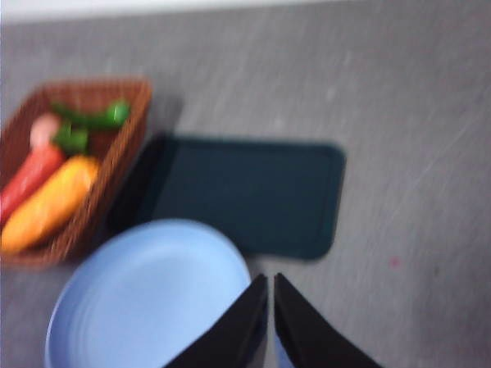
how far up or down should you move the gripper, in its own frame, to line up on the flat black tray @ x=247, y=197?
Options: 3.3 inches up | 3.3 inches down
3.3 inches down
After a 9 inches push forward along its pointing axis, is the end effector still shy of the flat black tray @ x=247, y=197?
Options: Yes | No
Yes
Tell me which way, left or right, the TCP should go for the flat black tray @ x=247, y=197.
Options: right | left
left
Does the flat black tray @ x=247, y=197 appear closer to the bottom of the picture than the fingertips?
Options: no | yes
no
